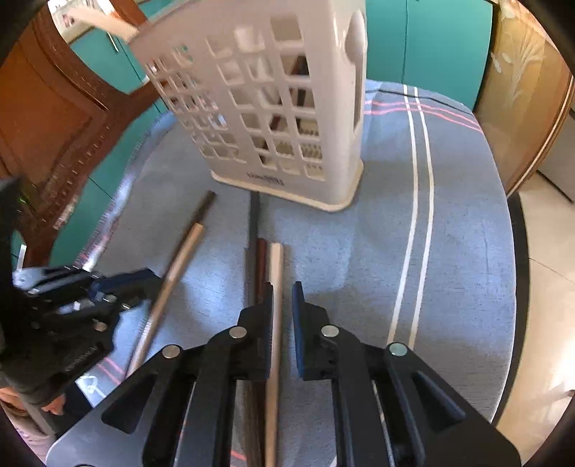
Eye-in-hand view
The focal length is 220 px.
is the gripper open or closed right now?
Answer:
it's open
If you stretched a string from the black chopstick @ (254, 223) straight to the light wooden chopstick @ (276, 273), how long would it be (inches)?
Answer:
The 3D distance between the black chopstick @ (254, 223) and the light wooden chopstick @ (276, 273) comes to 2 inches.
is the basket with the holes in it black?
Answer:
no, it's white.
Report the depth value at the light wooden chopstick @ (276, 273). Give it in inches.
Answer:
The depth at the light wooden chopstick @ (276, 273) is 6 inches.
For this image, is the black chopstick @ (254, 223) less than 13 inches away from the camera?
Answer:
Yes.
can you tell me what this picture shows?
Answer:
a black gripper is over a grey-blue striped cloth with some dark and light sticks on it, next to a white basket with holes in its sides.
